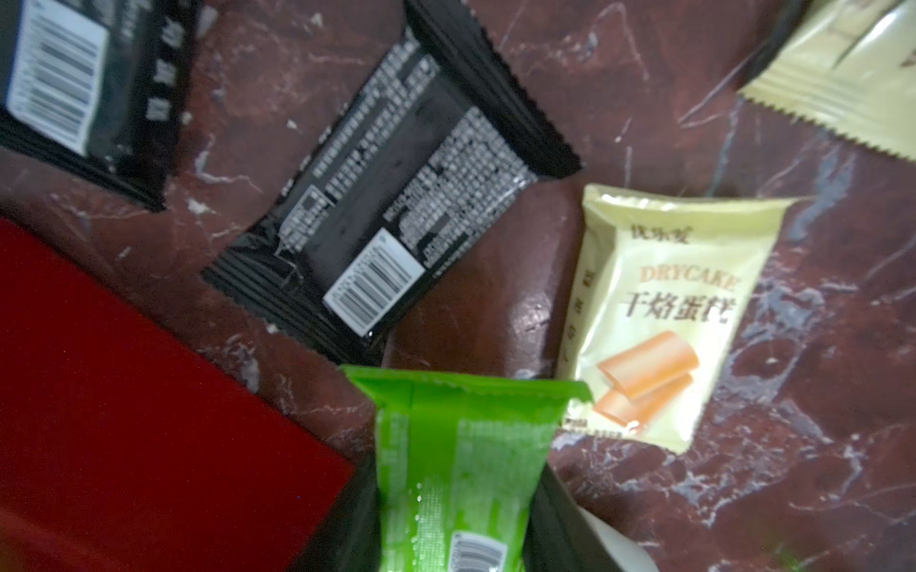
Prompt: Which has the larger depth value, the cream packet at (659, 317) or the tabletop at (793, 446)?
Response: the tabletop

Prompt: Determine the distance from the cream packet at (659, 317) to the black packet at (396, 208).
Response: roughly 76 millimetres

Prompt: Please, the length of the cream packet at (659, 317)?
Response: roughly 73 millimetres

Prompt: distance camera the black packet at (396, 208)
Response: roughly 79 millimetres

